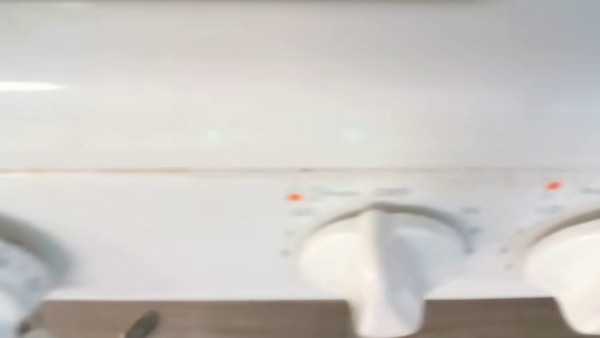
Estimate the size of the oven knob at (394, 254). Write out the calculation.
True size ~ 3.6 cm
Edge pixels: (347, 298), (434, 218)
Size in pixels = sqrt((434 - 347)**2 + (298 - 218)**2) = 118 px
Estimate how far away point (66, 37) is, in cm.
14.7
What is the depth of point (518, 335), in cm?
107.8
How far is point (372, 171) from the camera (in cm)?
17.2
